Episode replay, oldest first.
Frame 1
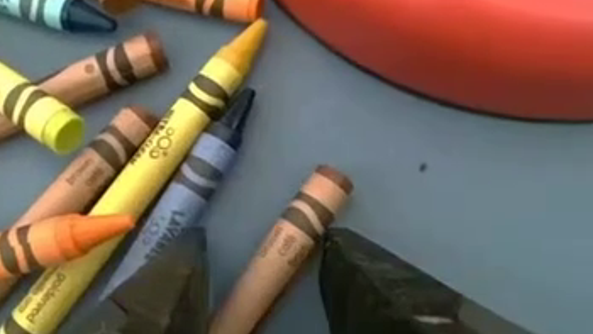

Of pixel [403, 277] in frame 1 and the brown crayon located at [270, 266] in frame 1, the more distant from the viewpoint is the brown crayon located at [270, 266] in frame 1.
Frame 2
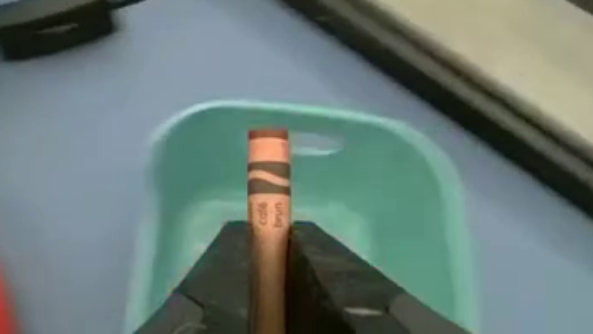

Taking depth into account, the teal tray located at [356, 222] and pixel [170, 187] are 0.083 meters apart.
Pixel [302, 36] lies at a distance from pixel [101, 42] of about 0.102 meters.
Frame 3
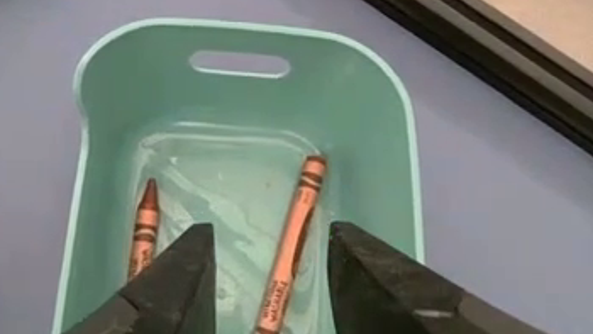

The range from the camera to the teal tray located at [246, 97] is 0.206 meters.
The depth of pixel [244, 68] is 0.200 meters.
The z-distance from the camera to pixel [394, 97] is 0.176 meters.
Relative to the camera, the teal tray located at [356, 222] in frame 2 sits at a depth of 0.240 meters.
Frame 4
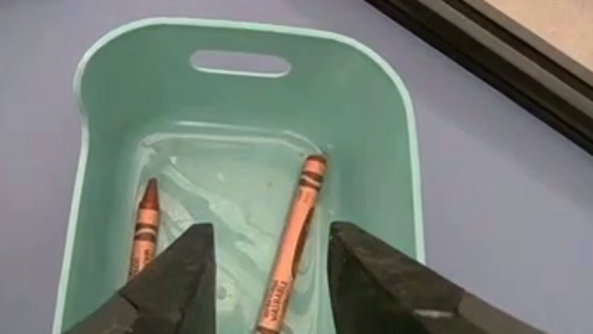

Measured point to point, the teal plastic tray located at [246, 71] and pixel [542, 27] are 1.282 meters apart.
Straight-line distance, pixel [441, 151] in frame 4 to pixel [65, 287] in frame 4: 0.159 meters.
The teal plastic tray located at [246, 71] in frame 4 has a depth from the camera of 0.197 meters.
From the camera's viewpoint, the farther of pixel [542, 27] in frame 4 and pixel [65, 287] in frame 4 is pixel [542, 27] in frame 4.
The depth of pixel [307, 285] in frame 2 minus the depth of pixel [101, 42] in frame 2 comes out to -0.176 meters.
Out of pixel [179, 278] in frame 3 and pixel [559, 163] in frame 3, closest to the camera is pixel [179, 278] in frame 3.
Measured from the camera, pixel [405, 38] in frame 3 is 0.257 meters away.
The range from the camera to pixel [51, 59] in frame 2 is 0.254 meters.
